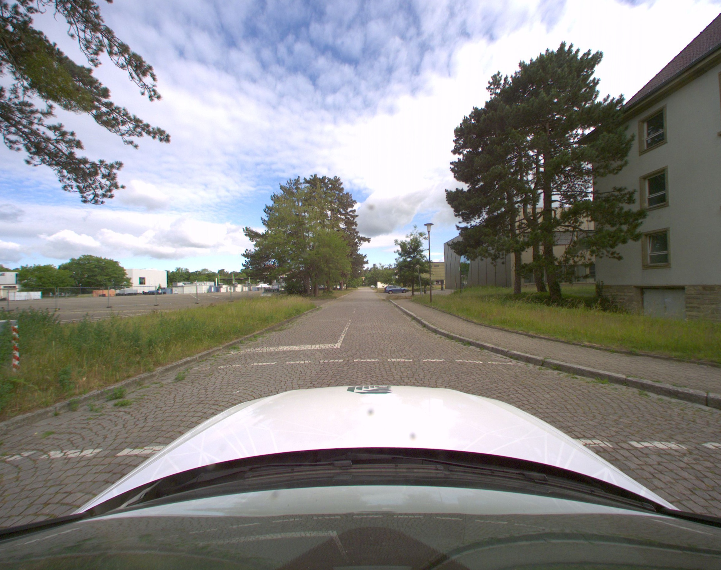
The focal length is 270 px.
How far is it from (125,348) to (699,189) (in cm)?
2414

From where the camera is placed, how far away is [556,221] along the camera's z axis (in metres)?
15.3

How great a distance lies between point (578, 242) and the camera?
48.8 feet

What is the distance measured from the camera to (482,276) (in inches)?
1580

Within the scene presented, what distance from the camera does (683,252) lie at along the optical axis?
14.6 meters

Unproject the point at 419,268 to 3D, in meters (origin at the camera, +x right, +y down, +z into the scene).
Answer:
(5.51, -1.46, 27.82)

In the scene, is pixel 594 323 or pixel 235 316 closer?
pixel 594 323

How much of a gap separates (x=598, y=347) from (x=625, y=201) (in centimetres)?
1462

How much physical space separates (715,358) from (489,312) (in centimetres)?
572

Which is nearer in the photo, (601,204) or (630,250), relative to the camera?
(601,204)

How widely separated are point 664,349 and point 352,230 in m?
43.2

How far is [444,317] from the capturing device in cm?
1163

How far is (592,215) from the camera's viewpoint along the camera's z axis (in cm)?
1411

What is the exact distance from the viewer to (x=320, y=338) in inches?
314

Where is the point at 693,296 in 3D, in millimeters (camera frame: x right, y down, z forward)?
(17228, 670, 14161)

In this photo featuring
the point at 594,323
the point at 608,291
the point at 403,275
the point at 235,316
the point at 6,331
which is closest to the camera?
the point at 6,331

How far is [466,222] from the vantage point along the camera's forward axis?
21395 millimetres

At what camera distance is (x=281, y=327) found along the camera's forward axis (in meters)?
11.5

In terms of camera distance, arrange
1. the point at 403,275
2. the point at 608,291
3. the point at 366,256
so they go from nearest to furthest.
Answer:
the point at 608,291 < the point at 403,275 < the point at 366,256

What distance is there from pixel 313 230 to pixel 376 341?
88.1 feet

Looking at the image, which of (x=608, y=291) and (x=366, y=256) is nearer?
(x=608, y=291)

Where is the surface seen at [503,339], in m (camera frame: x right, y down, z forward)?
(3.68, 1.49, 7.18)

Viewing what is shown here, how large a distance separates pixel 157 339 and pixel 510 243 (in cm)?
1627
